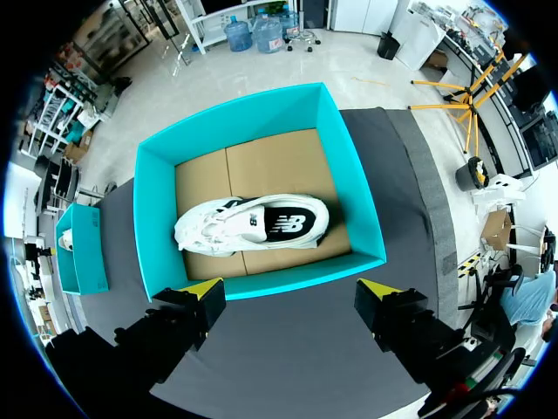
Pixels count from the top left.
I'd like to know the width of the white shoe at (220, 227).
3.0 in
